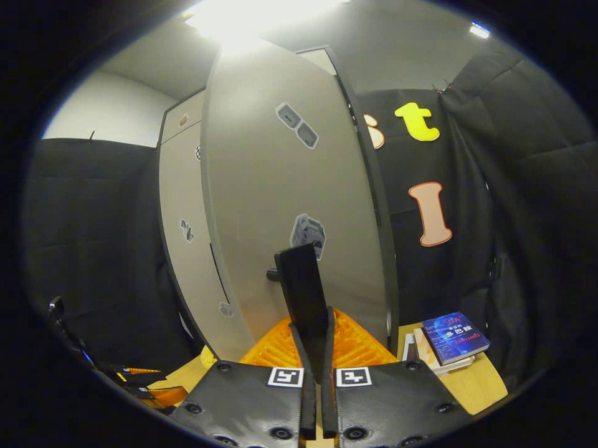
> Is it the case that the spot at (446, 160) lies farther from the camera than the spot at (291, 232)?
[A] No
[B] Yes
B
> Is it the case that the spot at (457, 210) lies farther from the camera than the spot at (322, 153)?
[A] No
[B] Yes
B
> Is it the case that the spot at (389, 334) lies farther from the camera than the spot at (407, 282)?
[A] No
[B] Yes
A
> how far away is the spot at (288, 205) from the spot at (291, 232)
0.9 inches.
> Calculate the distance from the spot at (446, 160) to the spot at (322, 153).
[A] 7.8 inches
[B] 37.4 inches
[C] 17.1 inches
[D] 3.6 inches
B
